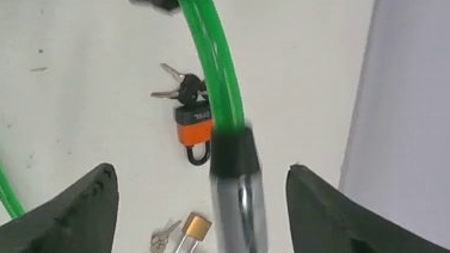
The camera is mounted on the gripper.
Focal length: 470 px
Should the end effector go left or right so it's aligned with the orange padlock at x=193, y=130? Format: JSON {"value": "left"}
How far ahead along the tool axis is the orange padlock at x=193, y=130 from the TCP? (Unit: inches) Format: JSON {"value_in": 9.2}
